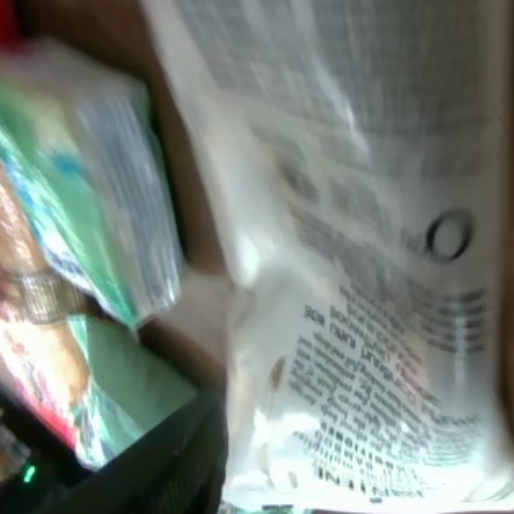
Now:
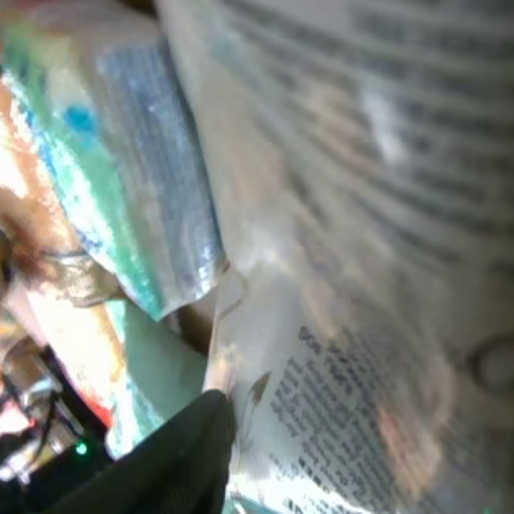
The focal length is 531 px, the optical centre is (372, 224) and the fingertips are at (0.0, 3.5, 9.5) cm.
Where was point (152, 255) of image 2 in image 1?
[126, 270]
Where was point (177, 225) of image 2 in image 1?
[146, 244]
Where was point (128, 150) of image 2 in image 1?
[105, 185]
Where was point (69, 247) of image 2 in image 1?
[33, 267]
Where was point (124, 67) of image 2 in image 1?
[101, 115]
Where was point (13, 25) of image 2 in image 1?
out of view
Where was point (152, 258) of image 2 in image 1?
[126, 273]
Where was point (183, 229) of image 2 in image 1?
[152, 246]
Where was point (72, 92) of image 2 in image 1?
[59, 139]
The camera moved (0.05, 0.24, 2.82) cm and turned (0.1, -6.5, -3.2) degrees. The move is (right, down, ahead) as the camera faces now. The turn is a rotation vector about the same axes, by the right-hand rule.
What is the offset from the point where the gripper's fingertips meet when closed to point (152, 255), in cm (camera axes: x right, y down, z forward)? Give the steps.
In image 1: (126, 270)
Lens distortion: small
With the camera's turn undone = (126, 270) rotated by (-0.1, 6.5, 3.2) degrees = (194, 257)
Shift in x = 194 − 152 = 42 px
Pixels from centre = 194 − 372 = -178 px
Depth = (focal length × move right − pixels from centre × move ahead) / shift = (531 × 0.05 − (-178) × 2.82) / 42 = (26.55 − (-501.96)) / 42 = 528.51 / 42 = 12.6 cm
Right of the camera = (x − centre x) × depth / focal length = (152 − 372) × 12.6 / 531 = -5.2 cm
Down from the camera = (y − centre y) × depth / focal length = (255 − 224) × 12.6 / 531 = 0.7 cm
Offset = (right, down, depth) − fingertips = (-5.2, 0.7, 12.6) − (0.0, 3.5, 9.5) = (-5.2, -2.8, 3.1) cm
Would the fingertips close on that exact spot? no
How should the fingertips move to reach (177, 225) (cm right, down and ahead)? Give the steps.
In image 1: (146, 244)
Lens distortion: small
With the camera's turn undone = (146, 244) rotated by (-0.1, 6.5, 3.2) degrees = (213, 234)
Shift in x = 213 − 177 = 36 px
Pixels from centre = 213 − 372 = -159 px
Depth = (focal length × move right − pixels from centre × move ahead) / shift = (531 × 0.05 − (-159) × 2.82) / 36 = (26.55 − (-448.38)) / 36 = 474.93 / 36 = 13.2 cm
Right of the camera = (x − centre x) × depth / focal length = (177 − 372) × 13.2 / 531 = -4.8 cm
Down from the camera = (y − centre y) × depth / focal length = (225 − 224) × 13.2 / 531 = 0.0 cm
Offset = (right, down, depth) − fingertips = (-4.8, 0.0, 13.2) − (0.0, 3.5, 9.5) = (-4.8, -3.5, 3.7) cm
Would the fingertips close on that exact spot? no
